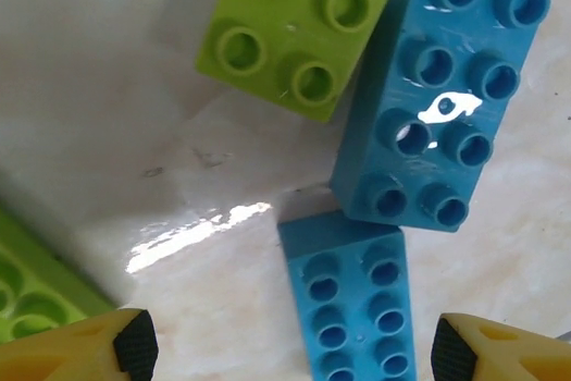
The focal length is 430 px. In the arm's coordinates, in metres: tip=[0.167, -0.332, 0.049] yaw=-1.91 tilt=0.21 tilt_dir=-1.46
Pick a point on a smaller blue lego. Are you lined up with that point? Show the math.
Smaller blue lego: pixel (354, 330)
Going straight down, the gripper lands at: (270, 247)
Offset right in the image: about 0.022 m
Offset up in the image: about -0.019 m
Image right, in the arm's axes = (cos(yaw), sin(yaw)) = (cos(-1.91), sin(-1.91)) = (-0.333, -0.943)
Image up, in the arm's axes = (-sin(yaw), cos(yaw)) = (0.943, -0.333)
Move = offset right * image right + offset up * image up = 0.022 * (-0.333, -0.943) + (-0.019) * (0.943, -0.333) = (-0.025, -0.014) m
Target = tip + move = (0.167, -0.332) + (-0.025, -0.014) = (0.142, -0.346) m
Distance to move = sqrt((-0.025)^2 + (-0.014)^2) = 0.029 m
Lined up (within 0.02 m)? 0.029 >= 0.02, so no
